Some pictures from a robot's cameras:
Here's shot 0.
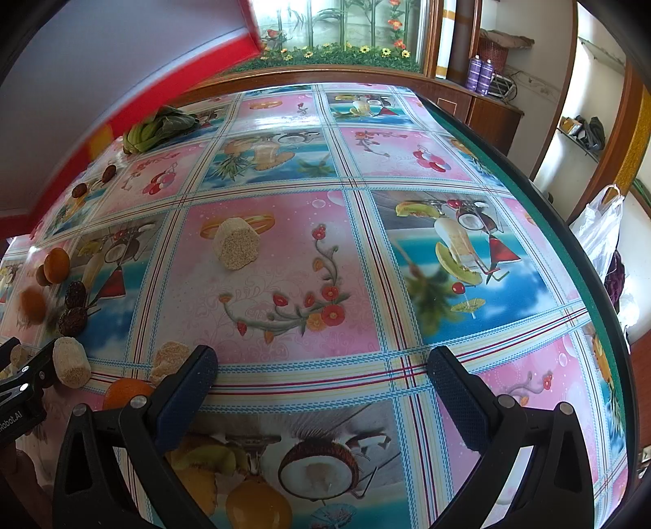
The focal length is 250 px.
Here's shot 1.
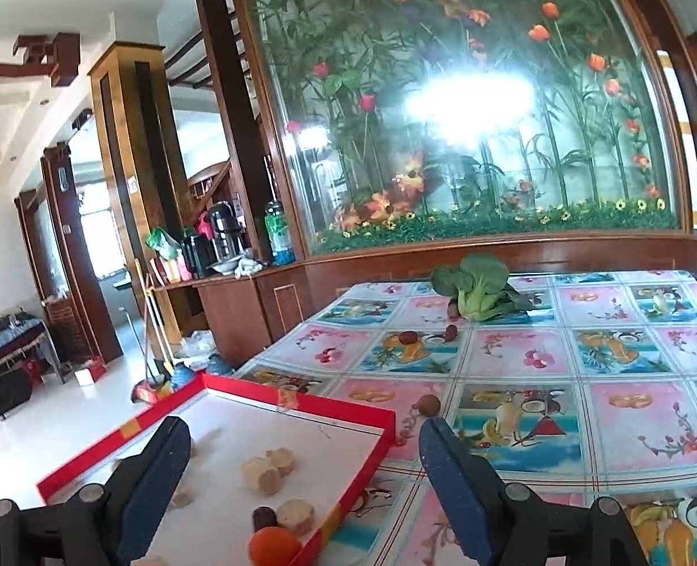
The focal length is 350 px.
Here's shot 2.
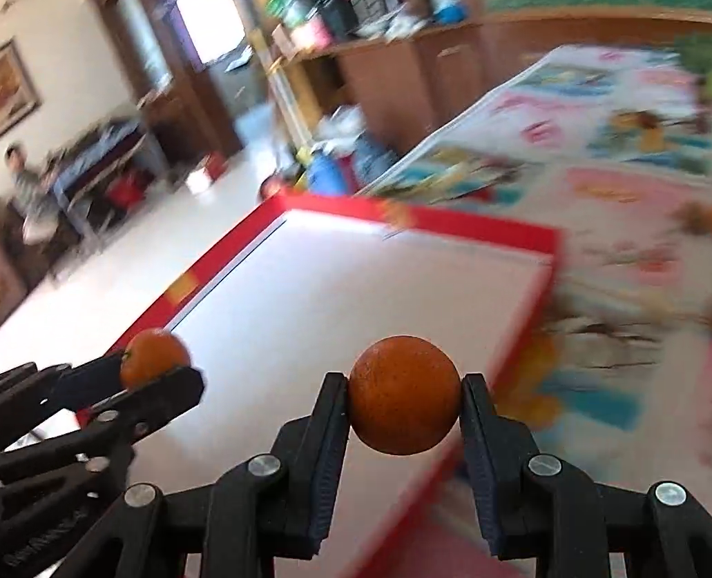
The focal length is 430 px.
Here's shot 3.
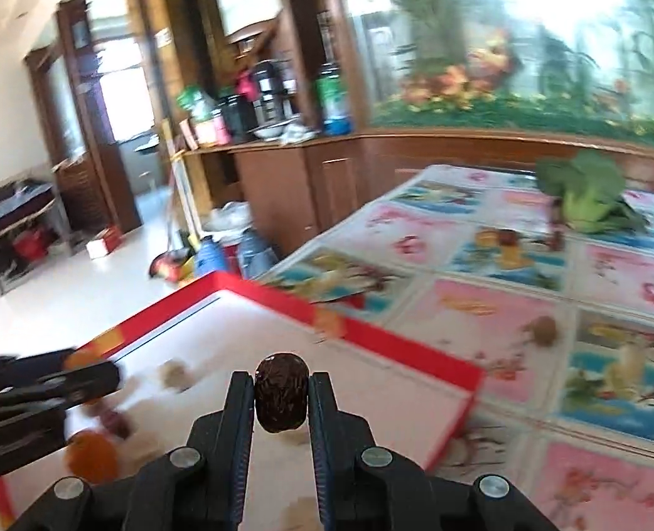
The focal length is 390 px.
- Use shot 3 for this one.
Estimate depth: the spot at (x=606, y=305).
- 27.9 cm
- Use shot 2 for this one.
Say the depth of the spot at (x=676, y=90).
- 35.4 cm
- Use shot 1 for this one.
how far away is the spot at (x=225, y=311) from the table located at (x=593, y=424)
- 166.6 cm
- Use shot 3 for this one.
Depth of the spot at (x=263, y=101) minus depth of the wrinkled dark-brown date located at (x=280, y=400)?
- 161.7 cm
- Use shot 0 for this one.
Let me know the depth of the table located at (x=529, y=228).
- 17.2 cm
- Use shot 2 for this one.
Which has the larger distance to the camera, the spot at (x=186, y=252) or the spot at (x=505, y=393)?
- the spot at (x=186, y=252)
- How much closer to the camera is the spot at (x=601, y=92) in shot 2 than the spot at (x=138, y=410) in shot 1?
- 146.3 cm
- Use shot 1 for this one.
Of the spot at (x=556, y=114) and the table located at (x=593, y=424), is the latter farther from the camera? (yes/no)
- no
